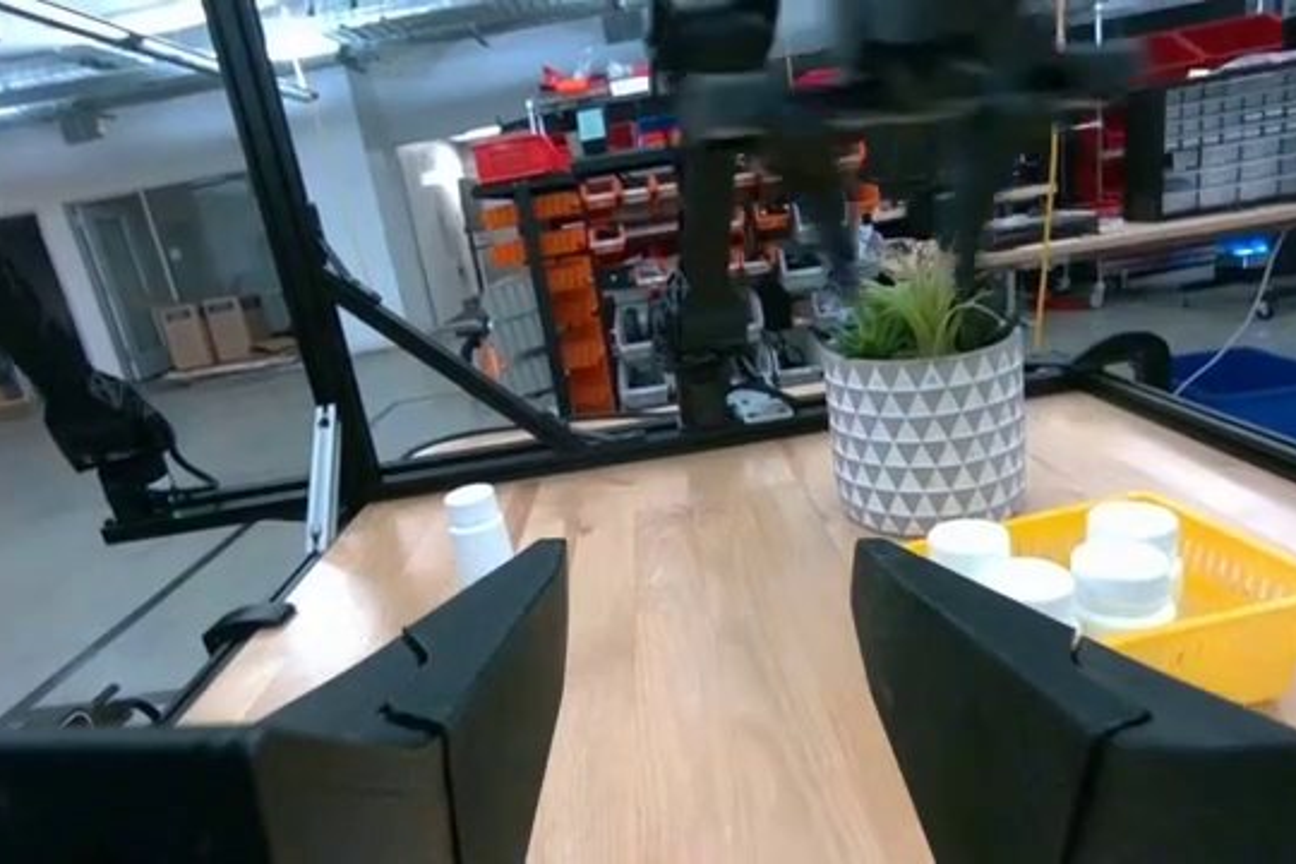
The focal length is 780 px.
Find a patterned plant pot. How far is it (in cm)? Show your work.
Position in the image: (930, 454)
Endpoints: (834, 447), (1022, 428)
Span in pixels = √((1022 - 834)² + (447 - 428)²) = 189 px
Physical span ≈ 12.4 cm
Depth = focal length × physical span / span in pixels = 780 × 12.4 / 189 = 51.2 cm
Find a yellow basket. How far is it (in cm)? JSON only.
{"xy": [1234, 644], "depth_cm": 30.9}
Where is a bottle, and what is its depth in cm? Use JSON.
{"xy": [476, 526], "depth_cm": 54.1}
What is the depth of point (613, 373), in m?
2.629
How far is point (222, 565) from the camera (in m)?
2.886
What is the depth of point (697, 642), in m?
0.453
